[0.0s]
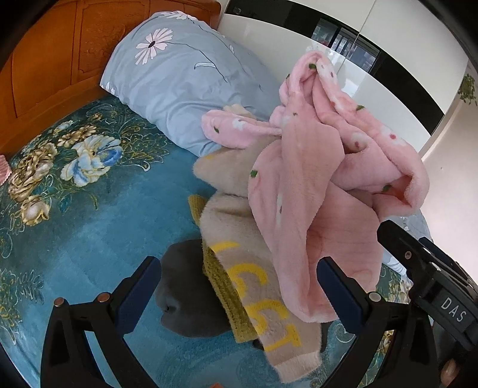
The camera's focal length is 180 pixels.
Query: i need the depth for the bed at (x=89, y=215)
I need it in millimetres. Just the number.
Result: 282
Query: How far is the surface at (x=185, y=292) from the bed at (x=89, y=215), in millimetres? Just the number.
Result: 253
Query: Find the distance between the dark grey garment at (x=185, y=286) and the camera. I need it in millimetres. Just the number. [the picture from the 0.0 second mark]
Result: 235
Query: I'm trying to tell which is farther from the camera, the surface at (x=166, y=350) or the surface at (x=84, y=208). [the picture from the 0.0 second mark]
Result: surface at (x=84, y=208)
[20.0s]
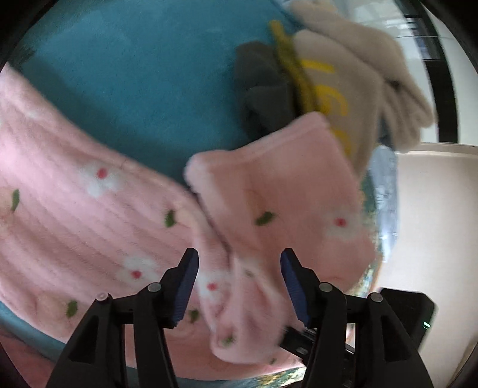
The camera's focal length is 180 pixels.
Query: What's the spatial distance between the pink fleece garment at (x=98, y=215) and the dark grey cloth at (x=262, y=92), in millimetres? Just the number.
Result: 168
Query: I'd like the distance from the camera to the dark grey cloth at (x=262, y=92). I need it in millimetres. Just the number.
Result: 140
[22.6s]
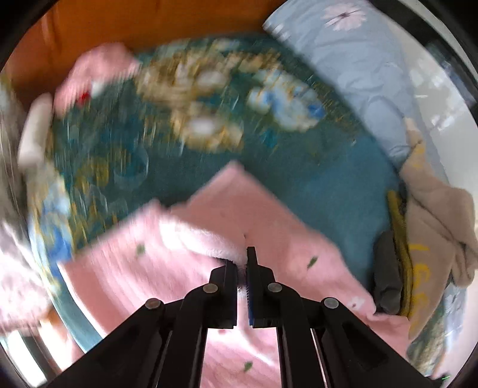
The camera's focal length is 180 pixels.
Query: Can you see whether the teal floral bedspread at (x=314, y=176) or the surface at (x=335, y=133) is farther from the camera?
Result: surface at (x=335, y=133)
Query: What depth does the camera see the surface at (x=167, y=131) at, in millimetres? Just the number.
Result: 248
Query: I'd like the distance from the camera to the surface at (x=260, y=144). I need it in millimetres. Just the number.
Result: 278
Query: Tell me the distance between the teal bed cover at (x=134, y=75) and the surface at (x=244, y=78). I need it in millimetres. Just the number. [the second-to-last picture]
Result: 105
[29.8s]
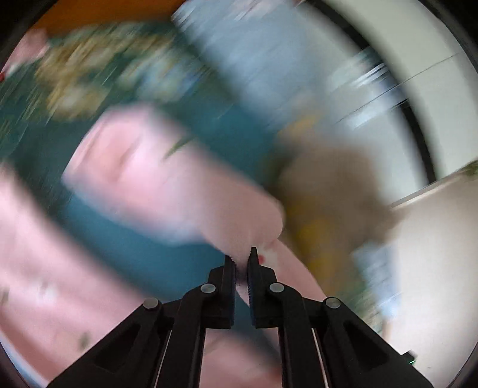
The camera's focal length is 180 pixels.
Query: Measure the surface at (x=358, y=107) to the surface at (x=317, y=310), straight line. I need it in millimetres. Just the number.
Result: 686
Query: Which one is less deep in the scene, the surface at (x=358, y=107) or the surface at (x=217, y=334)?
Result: surface at (x=217, y=334)
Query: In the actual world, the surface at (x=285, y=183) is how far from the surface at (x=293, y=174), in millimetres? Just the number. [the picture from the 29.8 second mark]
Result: 24
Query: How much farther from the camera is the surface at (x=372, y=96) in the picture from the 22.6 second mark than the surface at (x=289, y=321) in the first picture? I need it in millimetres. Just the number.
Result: 122
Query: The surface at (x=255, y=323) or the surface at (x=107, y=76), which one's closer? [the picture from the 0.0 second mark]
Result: surface at (x=255, y=323)
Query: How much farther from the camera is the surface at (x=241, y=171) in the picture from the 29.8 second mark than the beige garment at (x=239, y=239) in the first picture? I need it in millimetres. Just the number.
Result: 67
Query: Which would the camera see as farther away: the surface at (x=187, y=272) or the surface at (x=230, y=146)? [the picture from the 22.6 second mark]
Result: surface at (x=230, y=146)
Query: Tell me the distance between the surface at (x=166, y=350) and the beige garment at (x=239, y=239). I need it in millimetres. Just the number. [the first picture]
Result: 214
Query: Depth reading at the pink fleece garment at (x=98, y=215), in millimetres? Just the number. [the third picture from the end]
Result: 110
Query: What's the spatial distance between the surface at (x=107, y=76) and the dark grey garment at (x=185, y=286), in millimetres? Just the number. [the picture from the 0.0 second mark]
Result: 814
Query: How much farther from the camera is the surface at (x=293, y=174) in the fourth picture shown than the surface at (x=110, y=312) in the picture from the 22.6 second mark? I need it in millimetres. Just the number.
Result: 208
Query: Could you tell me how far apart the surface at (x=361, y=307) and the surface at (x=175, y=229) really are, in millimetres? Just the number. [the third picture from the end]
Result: 139
